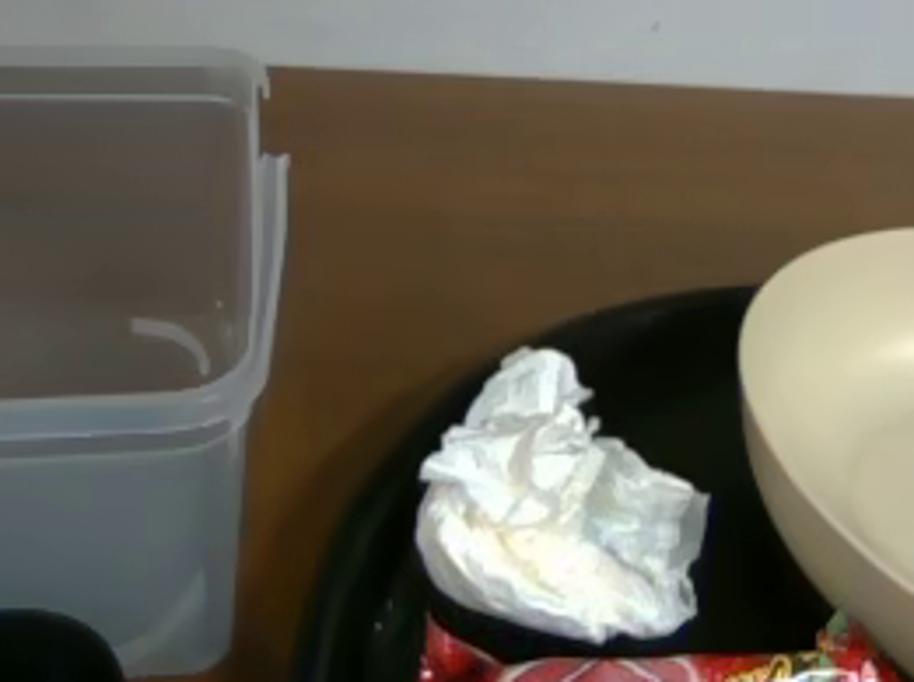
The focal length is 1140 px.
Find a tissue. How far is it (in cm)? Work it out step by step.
Pixel: (562, 529)
Edge pixels: (455, 427), (663, 634)
Apparent size = √((663 − 455)² + (634 − 427)²) = 293 px
Physical size ≈ 7.6 cm
Depth = focal length × physical size / apparent size = 1140 × 7.6 / 293 = 29.6 cm
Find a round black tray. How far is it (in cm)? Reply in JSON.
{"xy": [656, 351], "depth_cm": 41.0}
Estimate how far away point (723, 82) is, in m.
0.642
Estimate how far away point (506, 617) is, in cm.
28.9
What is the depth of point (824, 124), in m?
0.609
